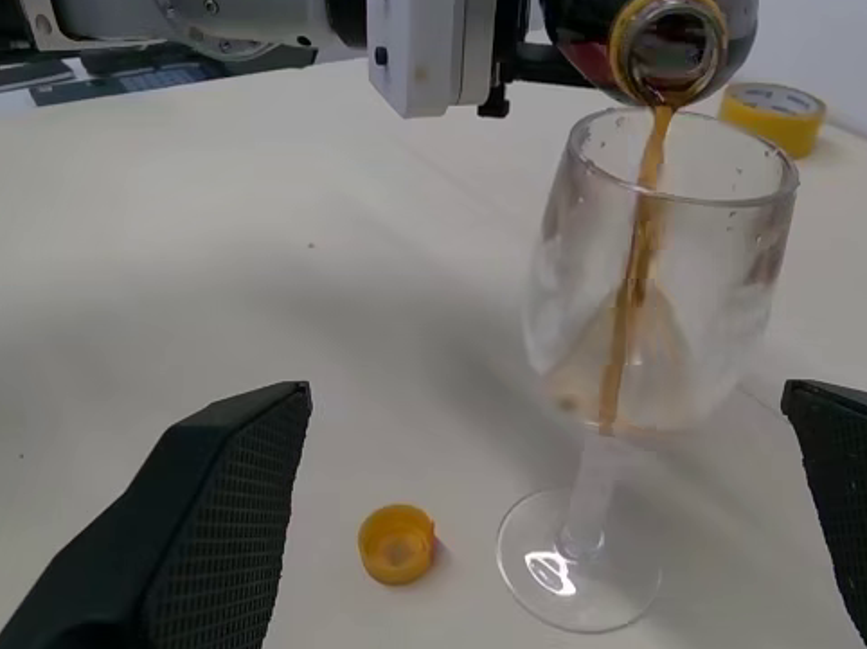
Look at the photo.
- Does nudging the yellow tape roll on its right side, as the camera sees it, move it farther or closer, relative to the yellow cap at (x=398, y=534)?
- closer
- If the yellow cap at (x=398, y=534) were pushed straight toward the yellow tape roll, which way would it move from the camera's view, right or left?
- right
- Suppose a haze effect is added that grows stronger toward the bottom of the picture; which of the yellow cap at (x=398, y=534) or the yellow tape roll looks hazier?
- the yellow cap
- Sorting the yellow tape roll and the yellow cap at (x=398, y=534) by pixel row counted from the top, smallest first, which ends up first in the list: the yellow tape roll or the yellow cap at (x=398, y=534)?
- the yellow tape roll
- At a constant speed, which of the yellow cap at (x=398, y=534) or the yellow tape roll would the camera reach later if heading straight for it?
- the yellow tape roll
